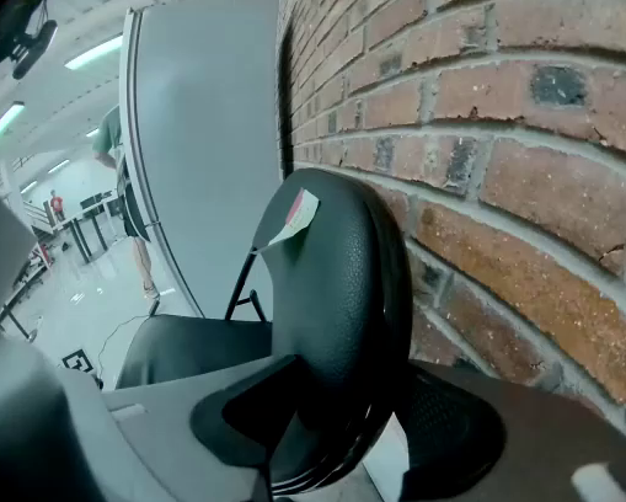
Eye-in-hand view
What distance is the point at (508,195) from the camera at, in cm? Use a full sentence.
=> Measured from the camera, the point at (508,195) is 6.5 centimeters away.
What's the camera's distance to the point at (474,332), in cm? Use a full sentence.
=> The depth at the point at (474,332) is 9.1 centimeters.
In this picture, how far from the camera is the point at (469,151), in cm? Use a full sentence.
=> Measured from the camera, the point at (469,151) is 8.2 centimeters away.
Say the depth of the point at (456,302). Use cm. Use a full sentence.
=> The point at (456,302) sits 10.6 centimeters from the camera.
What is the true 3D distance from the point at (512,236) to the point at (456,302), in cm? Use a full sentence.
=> The point at (512,236) and the point at (456,302) are 6.1 centimeters apart.
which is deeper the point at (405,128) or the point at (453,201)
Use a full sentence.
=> Of the point at (405,128) and the point at (453,201), the one with the larger depth is the point at (405,128).
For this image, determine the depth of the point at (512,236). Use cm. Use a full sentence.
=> The distance between the lens and the point at (512,236) is 6.6 centimeters.
